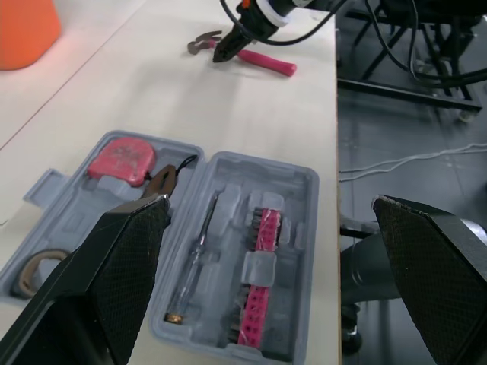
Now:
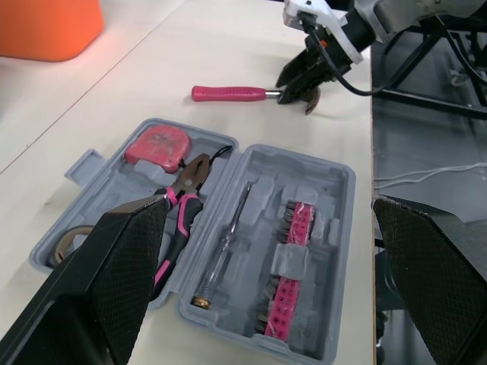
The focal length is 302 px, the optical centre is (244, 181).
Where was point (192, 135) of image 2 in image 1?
[157, 146]
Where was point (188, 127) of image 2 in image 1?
[152, 138]
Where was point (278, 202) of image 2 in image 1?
[246, 210]
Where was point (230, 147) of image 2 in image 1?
[196, 157]
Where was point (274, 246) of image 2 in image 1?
[243, 255]
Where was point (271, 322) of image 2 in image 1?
[243, 331]
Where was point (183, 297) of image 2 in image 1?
[155, 315]
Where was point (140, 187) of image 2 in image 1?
[106, 204]
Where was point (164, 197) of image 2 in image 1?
on the gripper
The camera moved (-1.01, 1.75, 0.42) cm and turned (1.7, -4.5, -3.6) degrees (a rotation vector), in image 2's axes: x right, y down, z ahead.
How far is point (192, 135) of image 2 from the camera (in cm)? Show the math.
Same point in image 1: (157, 146)
Lens distortion: small
With the camera's turn undone = (157, 146) rotated by (-1.7, 4.5, 3.6) degrees = (184, 151)
Parallax in y = 151 − 135 = 16 px
Pixels from centre = 151 − 181 = -30 px
Depth = (focal length × move down − pixels from centre × move ahead) ÷ parallax = (302 × 1.75 − (-30) × 0.42) ÷ 16 = (528.5 − (-12.6)) ÷ 16 = 541.1 ÷ 16 = 33.8 cm
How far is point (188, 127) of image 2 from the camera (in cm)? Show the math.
Same point in image 1: (152, 138)
Lens distortion: small
With the camera's turn undone = (152, 138) rotated by (-1.7, 4.5, 3.6) degrees = (180, 143)
Parallax in y = 143 − 127 = 16 px
Pixels from centre = 143 − 181 = -38 px
Depth = (focal length × move down − pixels from centre × move ahead) ÷ parallax = (302 × 1.75 − (-38) × 0.42) ÷ 16 = (528.5 − (-15.96)) ÷ 16 = 544.46 ÷ 16 = 34.0 cm
